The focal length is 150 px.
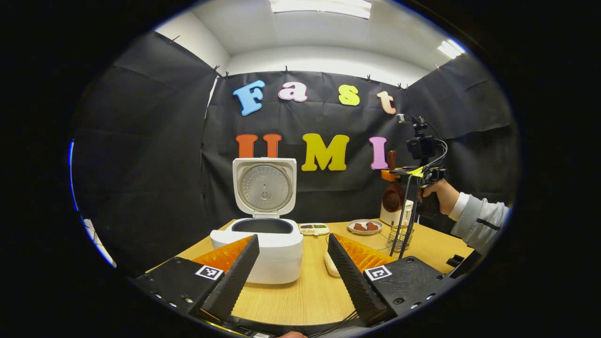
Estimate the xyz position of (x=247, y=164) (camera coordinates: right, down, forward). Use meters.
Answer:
(-0.171, -0.029, 0.470)

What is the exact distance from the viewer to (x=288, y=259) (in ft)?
0.858

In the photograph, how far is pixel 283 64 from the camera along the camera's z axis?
3.103 feet

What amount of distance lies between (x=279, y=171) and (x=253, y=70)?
1.084m

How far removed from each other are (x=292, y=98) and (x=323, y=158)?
20.82 inches

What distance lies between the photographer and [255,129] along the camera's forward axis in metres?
0.917

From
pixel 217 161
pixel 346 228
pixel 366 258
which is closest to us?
pixel 366 258

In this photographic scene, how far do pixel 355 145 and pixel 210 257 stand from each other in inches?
41.10

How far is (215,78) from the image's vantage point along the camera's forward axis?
813 millimetres

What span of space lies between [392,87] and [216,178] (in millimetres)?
1618

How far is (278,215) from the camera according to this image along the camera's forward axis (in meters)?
0.510

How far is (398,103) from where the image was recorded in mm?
915

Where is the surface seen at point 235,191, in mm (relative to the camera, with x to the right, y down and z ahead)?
(-219, 73, 473)

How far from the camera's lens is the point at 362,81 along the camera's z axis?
972mm

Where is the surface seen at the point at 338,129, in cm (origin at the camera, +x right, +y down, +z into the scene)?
(26.3, -33.3, 95.9)

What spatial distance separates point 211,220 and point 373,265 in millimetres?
1065

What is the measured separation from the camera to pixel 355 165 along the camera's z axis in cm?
98.7

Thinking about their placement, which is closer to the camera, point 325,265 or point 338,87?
point 325,265

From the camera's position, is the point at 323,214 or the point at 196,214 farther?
the point at 323,214

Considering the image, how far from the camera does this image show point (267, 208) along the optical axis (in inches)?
19.96

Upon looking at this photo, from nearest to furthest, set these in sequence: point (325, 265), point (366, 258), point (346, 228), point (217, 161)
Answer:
point (366, 258) < point (325, 265) < point (346, 228) < point (217, 161)

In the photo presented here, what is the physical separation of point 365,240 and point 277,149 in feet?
2.519

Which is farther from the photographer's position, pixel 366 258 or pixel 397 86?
pixel 397 86
